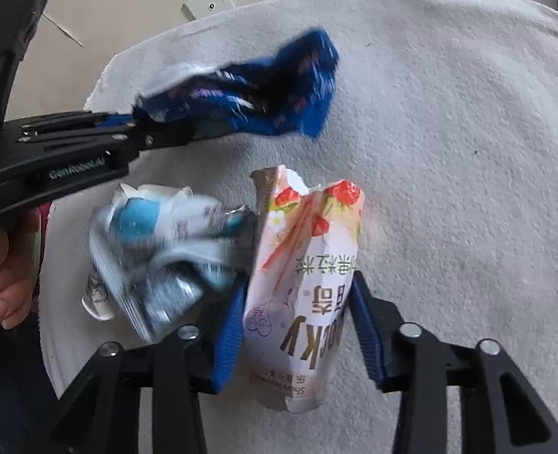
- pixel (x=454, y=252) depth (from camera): 108mm
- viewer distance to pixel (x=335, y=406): 114mm
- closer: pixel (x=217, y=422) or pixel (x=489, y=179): pixel (x=489, y=179)
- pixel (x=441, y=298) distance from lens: 107mm
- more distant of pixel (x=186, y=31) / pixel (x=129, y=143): pixel (x=186, y=31)
